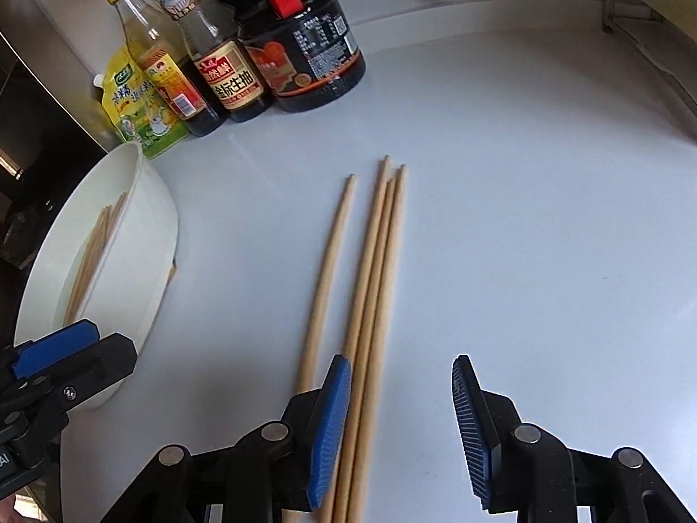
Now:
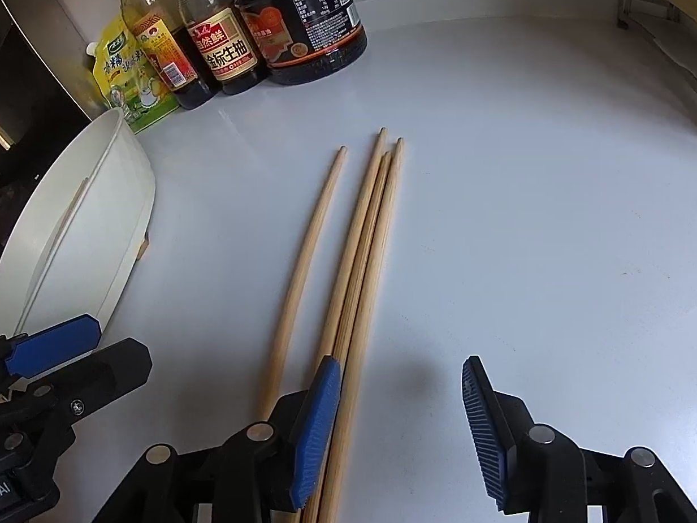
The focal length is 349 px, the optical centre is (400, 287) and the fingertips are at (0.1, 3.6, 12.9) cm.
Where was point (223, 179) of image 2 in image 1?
[243, 206]
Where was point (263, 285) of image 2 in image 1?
[288, 302]
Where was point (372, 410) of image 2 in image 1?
[392, 407]
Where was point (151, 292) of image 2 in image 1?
[182, 313]
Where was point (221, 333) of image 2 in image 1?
[251, 346]
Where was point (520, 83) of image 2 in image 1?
[510, 101]
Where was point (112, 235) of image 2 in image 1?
[143, 262]
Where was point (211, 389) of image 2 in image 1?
[243, 398]
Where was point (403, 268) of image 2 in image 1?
[413, 282]
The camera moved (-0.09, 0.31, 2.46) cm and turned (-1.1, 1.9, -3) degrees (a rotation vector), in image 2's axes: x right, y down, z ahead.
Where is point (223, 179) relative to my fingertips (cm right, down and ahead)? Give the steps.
In image 1: (243, 206)
Lens distortion: too large to triangulate
Estimated depth: about 23.2 cm
Right of the camera: about -13.5 cm
Down from the camera: about -8.3 cm
From the fingertips = (right, down, depth) - fingertips = (-13.5, -8.3, 23.2) - (0.1, 3.6, 12.9) = (-13.6, -11.9, 10.3) cm
Between the fingers? no
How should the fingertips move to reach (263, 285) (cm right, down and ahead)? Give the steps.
In image 1: (288, 302)
Lens distortion: too large to triangulate
Estimated depth: about 17.9 cm
Right of the camera: about -7.5 cm
Down from the camera: about -0.1 cm
From the fingertips = (right, down, depth) - fingertips = (-7.5, -0.1, 17.9) - (0.1, 3.6, 12.9) = (-7.6, -3.7, 5.0) cm
Between the fingers? no
